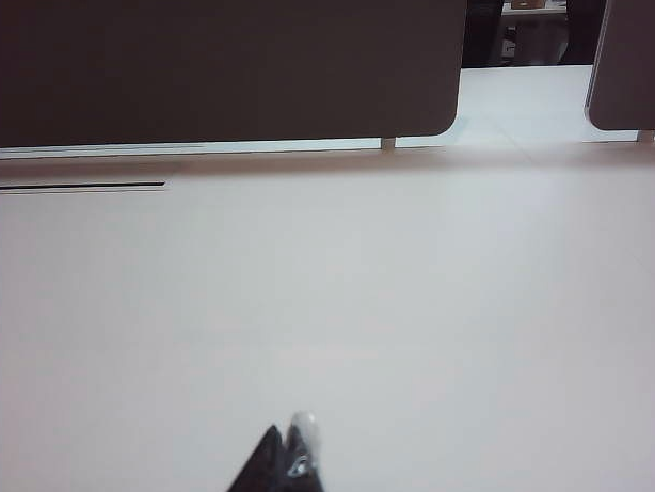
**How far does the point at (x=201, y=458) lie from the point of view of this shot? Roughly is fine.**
The camera sees the point at (x=201, y=458) at a depth of 11 inches.

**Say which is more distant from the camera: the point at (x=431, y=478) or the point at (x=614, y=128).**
As for the point at (x=431, y=478) and the point at (x=614, y=128), the farther away is the point at (x=614, y=128).

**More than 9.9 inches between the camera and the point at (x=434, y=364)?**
yes

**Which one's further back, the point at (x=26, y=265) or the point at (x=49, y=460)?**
Of the point at (x=26, y=265) and the point at (x=49, y=460), the camera is farther from the point at (x=26, y=265).

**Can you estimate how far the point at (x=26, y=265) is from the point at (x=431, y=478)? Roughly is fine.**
distance from the point at (x=431, y=478) to the point at (x=26, y=265) is roughly 17 inches

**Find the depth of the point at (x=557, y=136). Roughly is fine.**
In camera coordinates, the point at (x=557, y=136) has a depth of 32 inches.

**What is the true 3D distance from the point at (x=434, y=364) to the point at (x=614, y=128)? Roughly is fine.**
A string stretched from the point at (x=434, y=364) to the point at (x=614, y=128) would measure 24 inches.

